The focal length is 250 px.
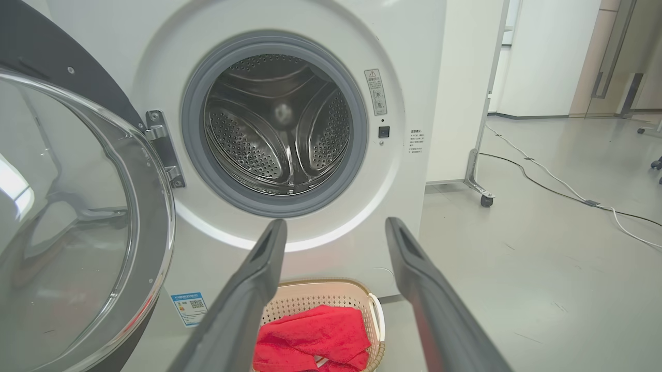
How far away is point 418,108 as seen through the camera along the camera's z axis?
1.327 feet

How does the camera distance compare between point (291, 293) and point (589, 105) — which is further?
point (589, 105)

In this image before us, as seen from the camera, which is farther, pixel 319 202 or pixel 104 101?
pixel 319 202

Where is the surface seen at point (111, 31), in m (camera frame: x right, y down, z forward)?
(-0.263, -0.179, 0.287)

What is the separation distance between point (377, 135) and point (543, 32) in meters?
3.12

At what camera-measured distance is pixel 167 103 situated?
0.35 m

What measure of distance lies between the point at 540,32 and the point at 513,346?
3045 millimetres

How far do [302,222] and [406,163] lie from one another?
0.721 ft

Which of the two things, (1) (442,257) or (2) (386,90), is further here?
(1) (442,257)

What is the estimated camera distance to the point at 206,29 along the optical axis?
318mm

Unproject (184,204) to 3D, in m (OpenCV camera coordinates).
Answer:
(-0.245, 0.040, 0.421)

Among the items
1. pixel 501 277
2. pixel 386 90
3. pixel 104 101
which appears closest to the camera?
pixel 104 101

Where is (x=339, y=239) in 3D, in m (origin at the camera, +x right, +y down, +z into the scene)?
(0.015, 0.113, 0.489)

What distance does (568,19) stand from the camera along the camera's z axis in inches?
90.69

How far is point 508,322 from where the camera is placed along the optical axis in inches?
25.71

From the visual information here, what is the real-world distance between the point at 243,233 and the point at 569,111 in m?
3.68

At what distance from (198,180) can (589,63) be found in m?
3.74

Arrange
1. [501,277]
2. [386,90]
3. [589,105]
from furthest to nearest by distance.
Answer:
[589,105]
[501,277]
[386,90]

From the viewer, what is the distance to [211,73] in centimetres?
34.4

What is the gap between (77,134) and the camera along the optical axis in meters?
0.22

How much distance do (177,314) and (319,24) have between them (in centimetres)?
59.9

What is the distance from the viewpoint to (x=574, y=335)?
62.7 centimetres

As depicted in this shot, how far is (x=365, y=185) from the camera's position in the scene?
46.5 cm
